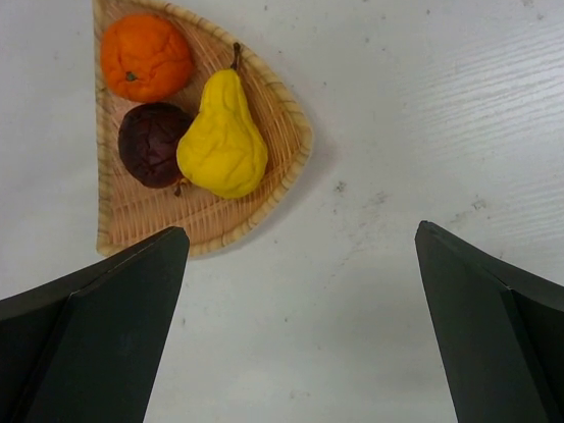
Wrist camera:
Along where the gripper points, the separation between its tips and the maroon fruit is 0.143 m.
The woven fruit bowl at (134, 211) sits 0.263 m from the gripper's fingertips.
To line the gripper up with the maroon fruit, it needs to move 0.115 m left.
